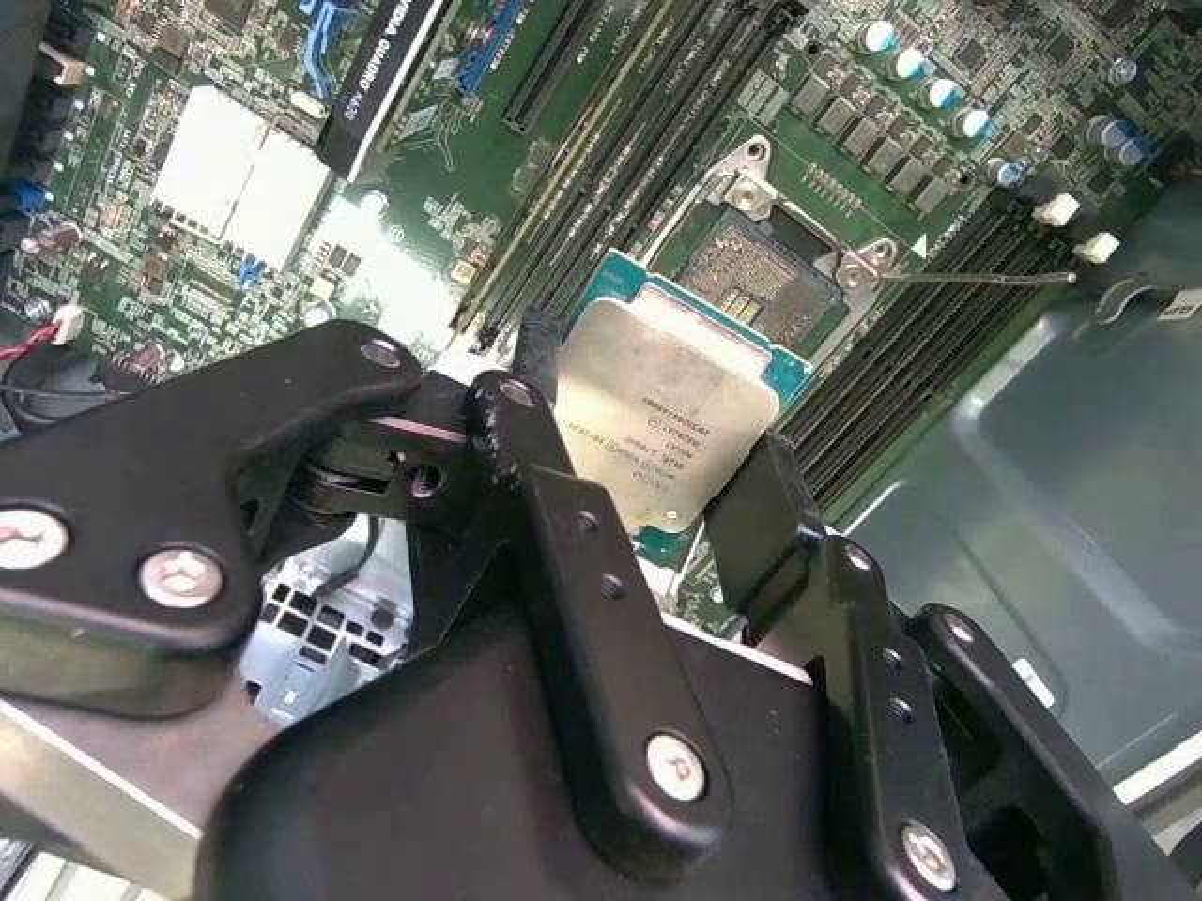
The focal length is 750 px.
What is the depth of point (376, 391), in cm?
9.6
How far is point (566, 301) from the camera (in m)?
0.258
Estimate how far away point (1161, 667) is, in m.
0.171
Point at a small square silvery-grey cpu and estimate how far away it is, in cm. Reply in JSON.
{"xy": [680, 404], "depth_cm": 14.0}
